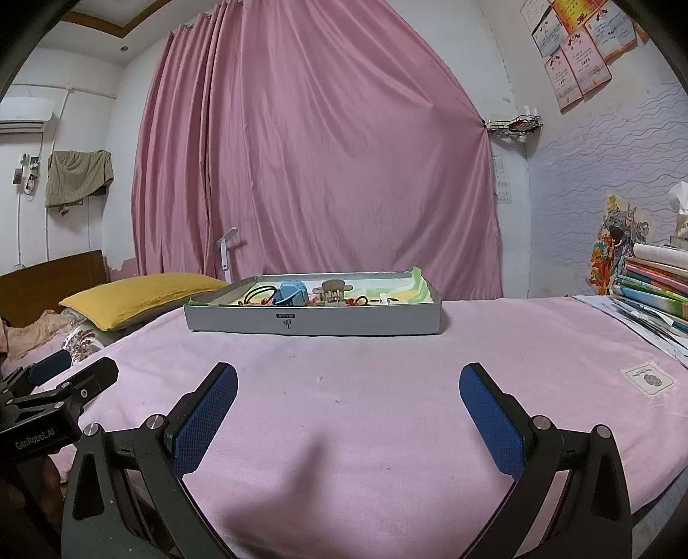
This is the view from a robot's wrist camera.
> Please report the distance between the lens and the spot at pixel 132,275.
It's 1.79 m away.
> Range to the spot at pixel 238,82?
Somewhere near 1.18 m.
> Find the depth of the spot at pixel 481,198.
The spot at pixel 481,198 sits about 1.13 m away.
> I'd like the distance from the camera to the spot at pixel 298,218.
I'd estimate 1.37 m.
